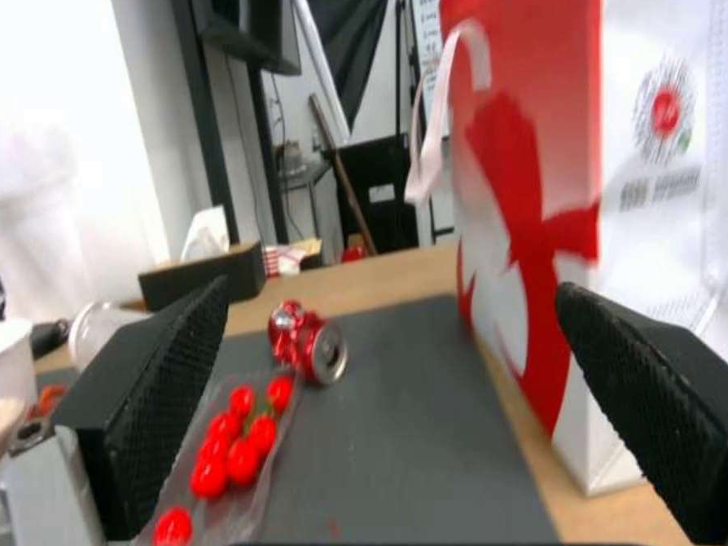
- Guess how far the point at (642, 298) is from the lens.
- 25.4 cm.
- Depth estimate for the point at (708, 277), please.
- 26.0 cm.
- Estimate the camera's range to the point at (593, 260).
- 24.4 cm.
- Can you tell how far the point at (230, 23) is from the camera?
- 92.9 cm.
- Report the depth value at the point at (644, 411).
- 8.7 cm.
